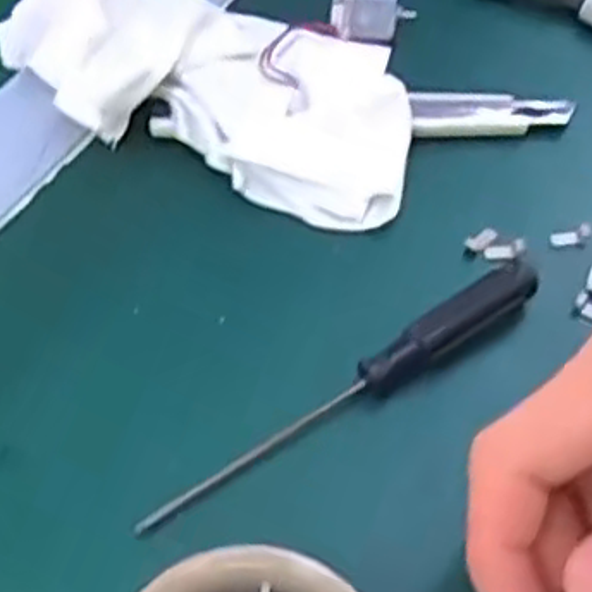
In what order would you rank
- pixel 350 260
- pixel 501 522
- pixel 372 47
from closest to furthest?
1. pixel 501 522
2. pixel 350 260
3. pixel 372 47

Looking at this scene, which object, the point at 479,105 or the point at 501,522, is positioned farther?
the point at 479,105

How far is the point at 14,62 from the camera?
380mm

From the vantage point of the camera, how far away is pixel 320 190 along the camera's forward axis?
32.6 cm

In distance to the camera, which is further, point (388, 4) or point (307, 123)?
point (388, 4)

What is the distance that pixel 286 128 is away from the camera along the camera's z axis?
0.331 meters

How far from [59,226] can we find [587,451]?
20.1cm

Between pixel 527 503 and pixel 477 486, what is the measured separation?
11 millimetres

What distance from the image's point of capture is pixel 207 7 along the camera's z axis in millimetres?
352

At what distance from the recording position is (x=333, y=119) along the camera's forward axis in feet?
1.099

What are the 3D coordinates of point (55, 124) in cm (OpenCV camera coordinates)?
(-8.3, -5.9, 35.1)

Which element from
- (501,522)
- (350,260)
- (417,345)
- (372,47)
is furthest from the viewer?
(372,47)

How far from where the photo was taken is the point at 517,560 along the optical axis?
0.712ft

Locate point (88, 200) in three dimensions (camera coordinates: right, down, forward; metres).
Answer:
(-0.070, -0.032, 0.345)

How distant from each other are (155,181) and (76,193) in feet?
0.092

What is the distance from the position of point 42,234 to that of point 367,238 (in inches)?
4.30

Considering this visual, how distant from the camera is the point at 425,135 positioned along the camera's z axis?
0.345 metres

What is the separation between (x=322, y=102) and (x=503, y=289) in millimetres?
89

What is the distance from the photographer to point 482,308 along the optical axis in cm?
29.7

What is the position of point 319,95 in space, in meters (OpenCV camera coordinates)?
(0.008, -0.066, 0.339)

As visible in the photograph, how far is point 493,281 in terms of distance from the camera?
30.1 cm

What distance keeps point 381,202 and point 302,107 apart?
4.1 centimetres
